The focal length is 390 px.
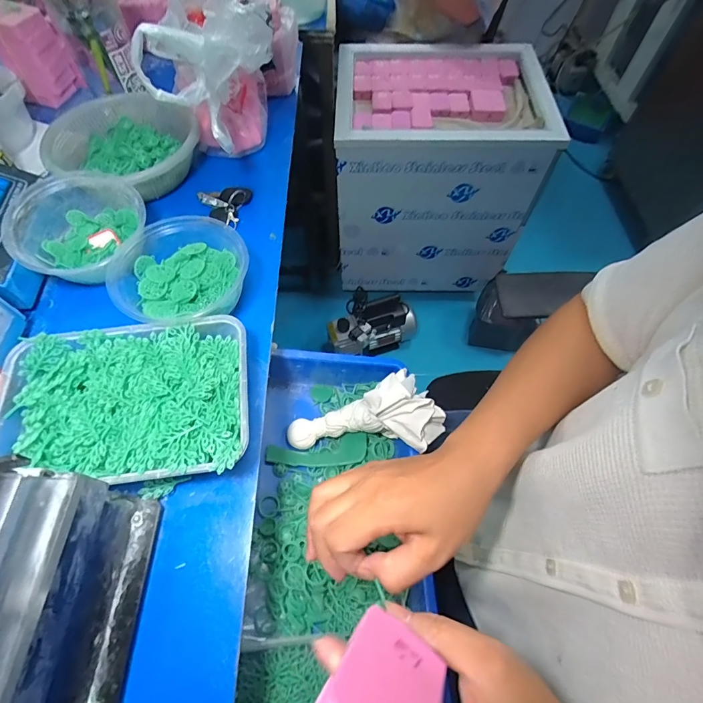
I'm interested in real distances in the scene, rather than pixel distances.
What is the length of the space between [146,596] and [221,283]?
0.29 metres

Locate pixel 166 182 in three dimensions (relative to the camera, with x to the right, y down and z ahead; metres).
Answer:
(-0.235, -0.215, 0.492)

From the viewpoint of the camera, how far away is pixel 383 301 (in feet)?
3.60

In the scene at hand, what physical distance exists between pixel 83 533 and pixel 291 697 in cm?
27.5

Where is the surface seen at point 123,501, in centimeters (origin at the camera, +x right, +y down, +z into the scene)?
(-19.2, 12.6, 32.5)

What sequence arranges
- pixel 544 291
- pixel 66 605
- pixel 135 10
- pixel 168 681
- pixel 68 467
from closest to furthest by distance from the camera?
pixel 66 605, pixel 168 681, pixel 68 467, pixel 544 291, pixel 135 10

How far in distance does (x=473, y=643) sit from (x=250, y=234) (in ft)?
1.50

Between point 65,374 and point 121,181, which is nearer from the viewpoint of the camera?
point 65,374

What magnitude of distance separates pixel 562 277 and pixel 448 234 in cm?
60.0

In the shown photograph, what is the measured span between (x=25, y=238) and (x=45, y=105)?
0.36 meters

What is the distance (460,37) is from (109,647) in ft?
4.52

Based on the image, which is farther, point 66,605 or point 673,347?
point 66,605

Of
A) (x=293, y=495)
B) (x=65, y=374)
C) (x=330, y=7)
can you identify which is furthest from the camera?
(x=330, y=7)

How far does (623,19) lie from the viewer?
1295 millimetres

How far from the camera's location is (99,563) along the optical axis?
0.28m

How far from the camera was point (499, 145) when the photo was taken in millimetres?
825

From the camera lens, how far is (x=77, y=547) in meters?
0.24

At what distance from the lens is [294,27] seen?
1.895ft

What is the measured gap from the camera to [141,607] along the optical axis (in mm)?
294

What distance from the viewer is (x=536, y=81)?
109.4 cm

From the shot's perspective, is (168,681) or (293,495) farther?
(293,495)

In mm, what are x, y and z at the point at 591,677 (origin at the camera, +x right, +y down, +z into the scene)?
(139, 189, 224)

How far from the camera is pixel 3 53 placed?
1.861ft
